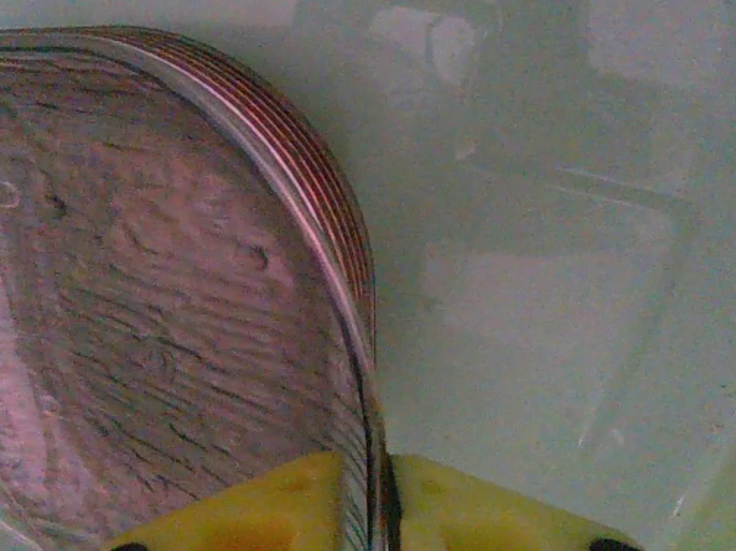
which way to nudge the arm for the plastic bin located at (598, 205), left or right right
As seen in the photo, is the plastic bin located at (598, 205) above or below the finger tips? above
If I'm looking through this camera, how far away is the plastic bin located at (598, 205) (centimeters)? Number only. 13.7
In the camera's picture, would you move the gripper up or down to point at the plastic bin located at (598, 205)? up
